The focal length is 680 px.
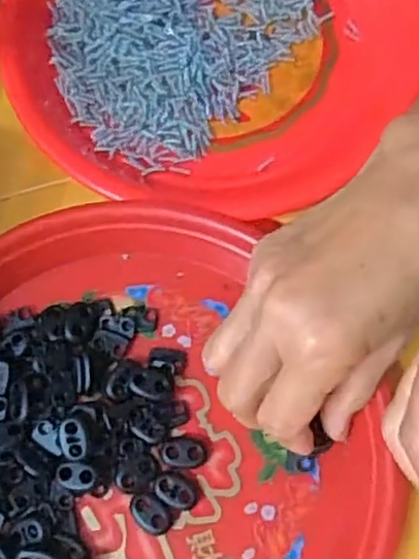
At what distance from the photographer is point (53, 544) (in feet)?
0.966

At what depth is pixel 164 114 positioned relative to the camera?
377 millimetres

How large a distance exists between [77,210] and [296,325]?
0.138 m

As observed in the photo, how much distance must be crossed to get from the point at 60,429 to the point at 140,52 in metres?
0.214

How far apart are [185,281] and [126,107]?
104 millimetres

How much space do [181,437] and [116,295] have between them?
3.18 inches

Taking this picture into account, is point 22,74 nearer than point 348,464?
No

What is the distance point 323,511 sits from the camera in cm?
30.8

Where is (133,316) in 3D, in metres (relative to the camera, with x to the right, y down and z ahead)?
(-0.038, 0.019, 0.337)

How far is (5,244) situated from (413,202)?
7.41 inches

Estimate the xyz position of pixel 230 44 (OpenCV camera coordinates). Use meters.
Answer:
(0.011, -0.130, 0.395)

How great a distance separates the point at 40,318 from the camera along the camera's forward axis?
337mm

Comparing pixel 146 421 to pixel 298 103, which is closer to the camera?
pixel 146 421

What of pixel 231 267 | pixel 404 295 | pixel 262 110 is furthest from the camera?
pixel 262 110

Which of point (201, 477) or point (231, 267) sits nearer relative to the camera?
point (201, 477)

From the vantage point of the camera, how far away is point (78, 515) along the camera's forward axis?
0.305 m

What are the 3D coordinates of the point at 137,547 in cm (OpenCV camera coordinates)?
(-3.3, 12.4, 30.4)

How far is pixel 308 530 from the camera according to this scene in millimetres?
306

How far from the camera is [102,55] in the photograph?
38.8 cm

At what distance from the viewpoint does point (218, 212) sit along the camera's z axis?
34.2cm

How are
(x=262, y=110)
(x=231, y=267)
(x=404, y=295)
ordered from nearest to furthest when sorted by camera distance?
1. (x=404, y=295)
2. (x=231, y=267)
3. (x=262, y=110)

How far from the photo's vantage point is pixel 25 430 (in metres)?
0.309

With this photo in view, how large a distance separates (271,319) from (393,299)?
0.045 metres
